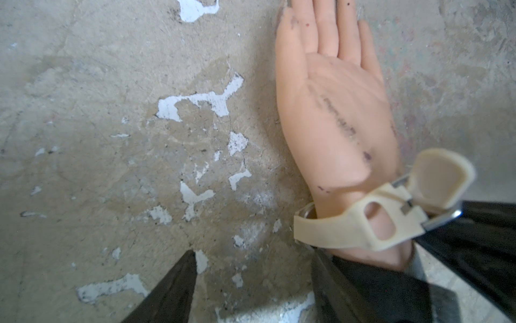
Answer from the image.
Prompt: The watch at [349, 228]: nearer than 3 cm to the end effector's fingertips? Yes or no?
Response: no

